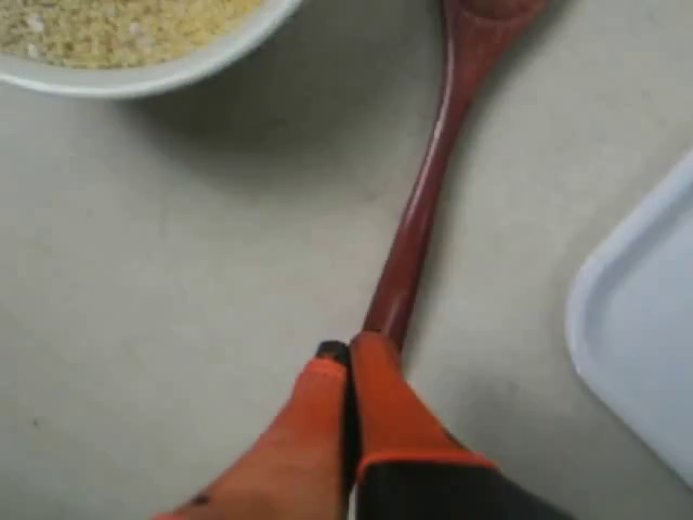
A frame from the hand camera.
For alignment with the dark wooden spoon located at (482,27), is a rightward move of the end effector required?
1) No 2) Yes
2
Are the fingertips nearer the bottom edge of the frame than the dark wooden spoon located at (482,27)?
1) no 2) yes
2
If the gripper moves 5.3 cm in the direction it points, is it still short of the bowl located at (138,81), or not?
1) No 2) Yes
1
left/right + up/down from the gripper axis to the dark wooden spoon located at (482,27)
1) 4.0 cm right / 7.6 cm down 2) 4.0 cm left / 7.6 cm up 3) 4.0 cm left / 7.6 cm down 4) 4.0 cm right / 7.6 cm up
4
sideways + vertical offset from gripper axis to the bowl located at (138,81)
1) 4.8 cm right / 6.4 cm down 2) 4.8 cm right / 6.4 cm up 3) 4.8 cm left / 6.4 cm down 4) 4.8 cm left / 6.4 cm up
4
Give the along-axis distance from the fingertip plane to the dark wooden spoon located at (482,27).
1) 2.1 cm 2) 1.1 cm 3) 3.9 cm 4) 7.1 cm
4
